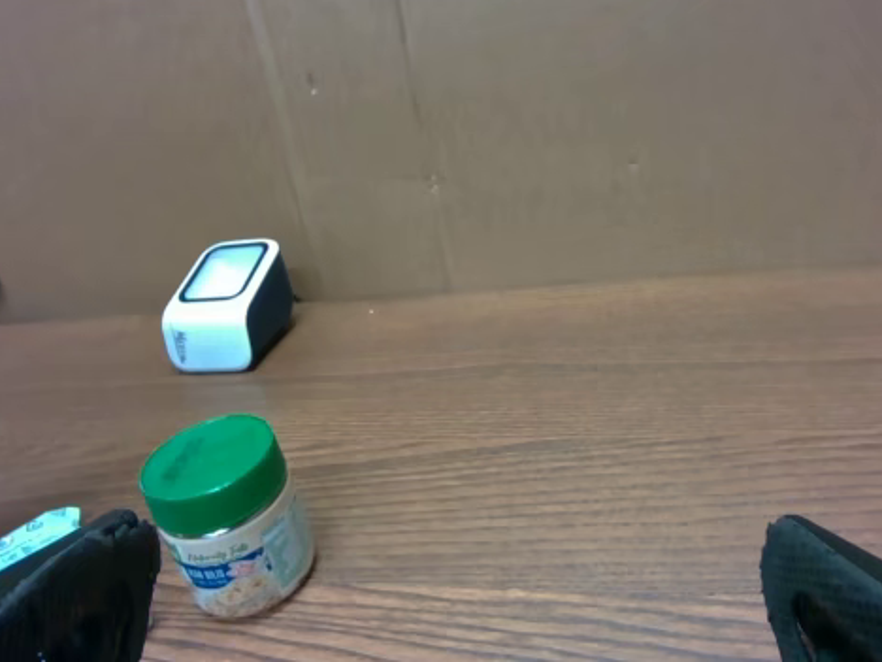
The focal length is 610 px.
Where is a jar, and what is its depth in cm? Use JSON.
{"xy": [227, 510], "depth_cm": 28.2}
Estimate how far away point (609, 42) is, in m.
0.525
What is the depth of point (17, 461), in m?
0.484
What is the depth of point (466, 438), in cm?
42.2
